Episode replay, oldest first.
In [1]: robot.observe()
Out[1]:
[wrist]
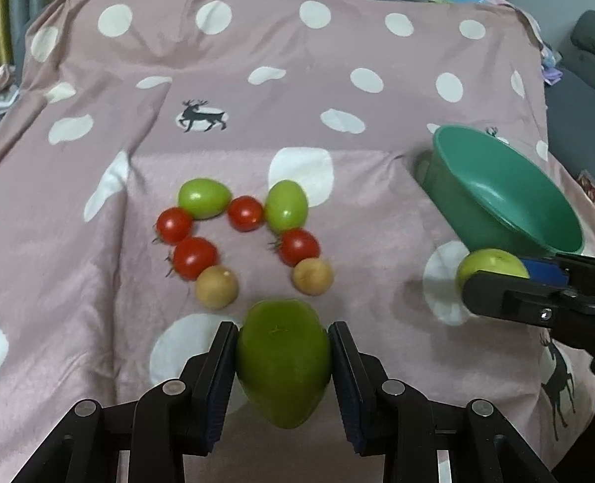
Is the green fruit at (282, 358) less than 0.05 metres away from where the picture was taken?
No.
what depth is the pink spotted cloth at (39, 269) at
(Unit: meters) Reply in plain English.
Its depth is about 0.178 metres.
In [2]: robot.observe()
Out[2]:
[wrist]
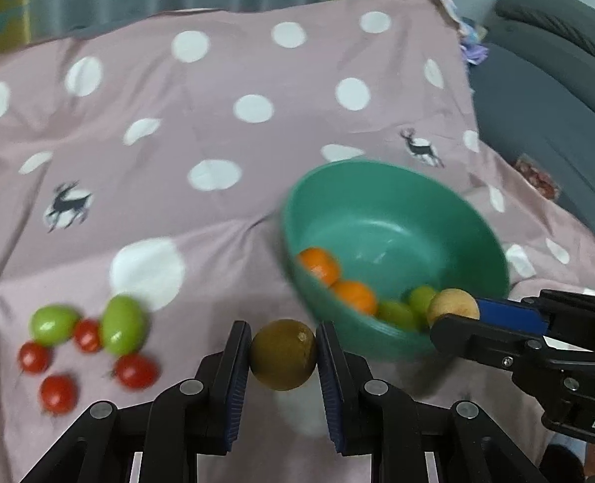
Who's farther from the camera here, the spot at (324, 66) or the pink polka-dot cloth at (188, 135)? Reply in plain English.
The spot at (324, 66) is further.
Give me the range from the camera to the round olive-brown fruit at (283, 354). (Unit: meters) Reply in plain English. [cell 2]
That's 0.102 metres.
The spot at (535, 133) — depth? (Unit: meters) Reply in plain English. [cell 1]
That's 0.545 metres.
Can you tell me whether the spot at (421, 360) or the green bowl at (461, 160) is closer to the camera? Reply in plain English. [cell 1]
The spot at (421, 360) is closest.
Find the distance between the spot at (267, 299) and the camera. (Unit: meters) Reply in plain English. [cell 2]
Roughly 0.232 metres from the viewpoint.
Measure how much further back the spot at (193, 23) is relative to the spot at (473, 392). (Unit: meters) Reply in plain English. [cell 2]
Estimated 0.235 metres.
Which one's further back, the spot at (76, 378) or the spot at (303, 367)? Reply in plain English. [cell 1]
The farther one is the spot at (76, 378).
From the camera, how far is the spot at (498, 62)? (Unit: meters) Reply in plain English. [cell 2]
The camera is 0.611 metres from the spot at (498, 62).
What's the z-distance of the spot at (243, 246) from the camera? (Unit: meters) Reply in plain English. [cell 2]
Around 0.270 metres.
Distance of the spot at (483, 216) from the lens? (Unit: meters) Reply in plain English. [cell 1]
Maybe 0.213 metres.
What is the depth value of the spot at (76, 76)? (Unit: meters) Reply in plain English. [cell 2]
0.362 metres, roughly.
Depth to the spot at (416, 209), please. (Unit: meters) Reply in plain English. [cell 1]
Roughly 0.262 metres from the viewpoint.
